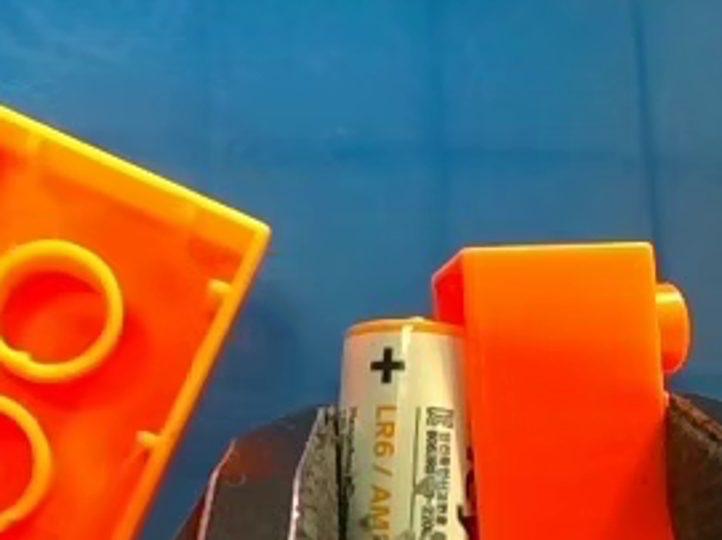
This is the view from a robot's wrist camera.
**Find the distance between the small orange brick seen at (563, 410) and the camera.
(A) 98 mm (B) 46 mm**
A

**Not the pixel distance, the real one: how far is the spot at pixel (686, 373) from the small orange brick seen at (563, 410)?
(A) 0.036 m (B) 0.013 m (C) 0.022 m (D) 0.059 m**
A

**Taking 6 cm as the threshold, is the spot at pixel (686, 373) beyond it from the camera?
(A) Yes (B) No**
A

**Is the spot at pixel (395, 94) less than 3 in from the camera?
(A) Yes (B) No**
B

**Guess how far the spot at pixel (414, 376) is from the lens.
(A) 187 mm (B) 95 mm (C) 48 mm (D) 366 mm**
B

